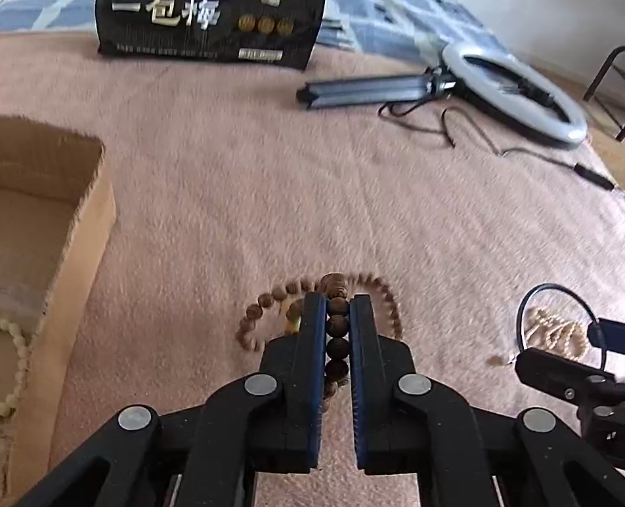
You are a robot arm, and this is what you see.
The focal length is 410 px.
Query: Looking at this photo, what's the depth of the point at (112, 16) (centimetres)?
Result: Somewhere near 31.0 centimetres.
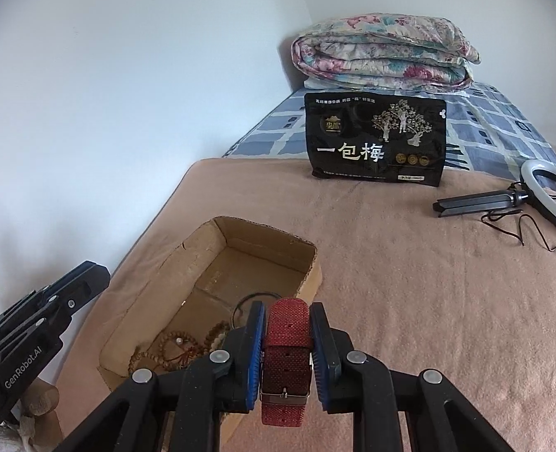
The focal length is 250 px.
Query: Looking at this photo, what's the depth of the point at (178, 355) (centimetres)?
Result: Somewhere near 26.3 centimetres.
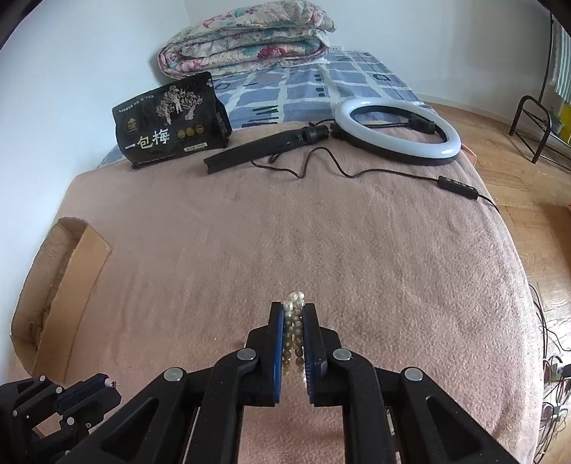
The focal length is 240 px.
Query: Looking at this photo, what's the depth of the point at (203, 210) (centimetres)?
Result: Somewhere near 31.7 centimetres.
